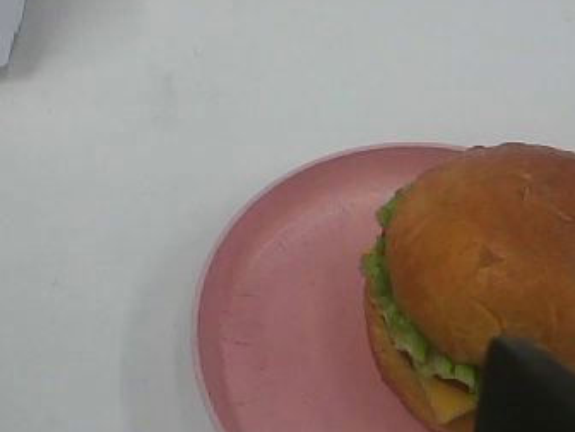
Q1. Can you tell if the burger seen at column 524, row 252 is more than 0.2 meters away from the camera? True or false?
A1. True.

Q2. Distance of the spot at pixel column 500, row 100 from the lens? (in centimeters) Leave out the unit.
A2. 50.4

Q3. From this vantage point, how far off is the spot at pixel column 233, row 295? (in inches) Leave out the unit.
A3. 16.1

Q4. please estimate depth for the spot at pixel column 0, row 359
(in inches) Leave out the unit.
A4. 16.0

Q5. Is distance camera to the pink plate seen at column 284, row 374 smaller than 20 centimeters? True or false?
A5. False.

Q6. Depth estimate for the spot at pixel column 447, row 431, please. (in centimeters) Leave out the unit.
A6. 35.0

